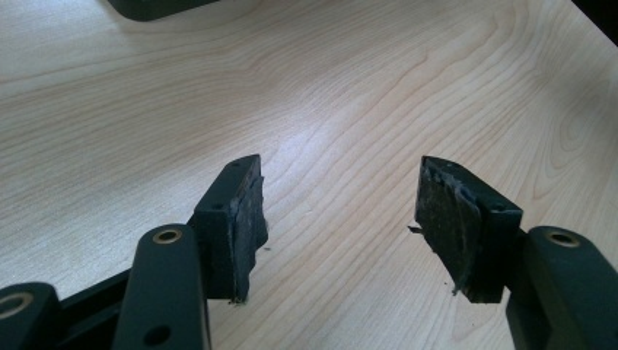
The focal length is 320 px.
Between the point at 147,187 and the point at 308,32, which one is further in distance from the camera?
the point at 308,32

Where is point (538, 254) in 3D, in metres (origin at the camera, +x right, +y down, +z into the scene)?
(0.046, 0.016, 0.063)

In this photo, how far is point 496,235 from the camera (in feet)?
0.233

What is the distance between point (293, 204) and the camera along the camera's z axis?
15.2 cm

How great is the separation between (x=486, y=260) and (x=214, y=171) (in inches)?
4.44

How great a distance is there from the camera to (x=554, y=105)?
0.287 m

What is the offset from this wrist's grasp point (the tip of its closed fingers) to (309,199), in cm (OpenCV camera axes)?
(-1.0, 0.6, 4.4)

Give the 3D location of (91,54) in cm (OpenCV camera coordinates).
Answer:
(-10.2, -5.6, 14.7)

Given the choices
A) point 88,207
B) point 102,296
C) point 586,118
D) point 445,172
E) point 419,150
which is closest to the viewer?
point 102,296

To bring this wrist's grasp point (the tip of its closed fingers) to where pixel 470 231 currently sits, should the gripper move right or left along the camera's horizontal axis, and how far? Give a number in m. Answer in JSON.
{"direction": "right", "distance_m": 0.029}

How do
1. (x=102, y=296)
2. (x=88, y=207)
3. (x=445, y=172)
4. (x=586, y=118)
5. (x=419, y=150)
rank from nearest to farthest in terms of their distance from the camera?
(x=102, y=296)
(x=445, y=172)
(x=88, y=207)
(x=419, y=150)
(x=586, y=118)

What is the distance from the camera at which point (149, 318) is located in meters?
0.048

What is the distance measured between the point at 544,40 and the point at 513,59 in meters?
0.083

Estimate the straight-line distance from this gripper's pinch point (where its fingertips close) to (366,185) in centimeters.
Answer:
6.4

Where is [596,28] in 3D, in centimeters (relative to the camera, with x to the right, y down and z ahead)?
(38.2, -19.2, 41.5)

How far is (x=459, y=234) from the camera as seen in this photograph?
3.16 inches

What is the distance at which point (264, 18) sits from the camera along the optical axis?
0.198m

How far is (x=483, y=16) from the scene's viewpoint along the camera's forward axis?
30.8 centimetres

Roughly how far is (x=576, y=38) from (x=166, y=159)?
474 mm

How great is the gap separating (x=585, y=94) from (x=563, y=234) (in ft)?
1.160

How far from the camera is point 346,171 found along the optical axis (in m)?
0.172

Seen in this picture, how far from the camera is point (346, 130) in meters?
0.184

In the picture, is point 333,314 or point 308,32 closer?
point 333,314

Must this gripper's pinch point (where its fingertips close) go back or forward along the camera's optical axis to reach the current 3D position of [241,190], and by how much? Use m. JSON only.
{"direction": "back", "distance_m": 0.032}

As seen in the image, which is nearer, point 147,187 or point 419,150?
point 147,187

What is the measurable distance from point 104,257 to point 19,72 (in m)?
0.089

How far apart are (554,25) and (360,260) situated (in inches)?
15.76
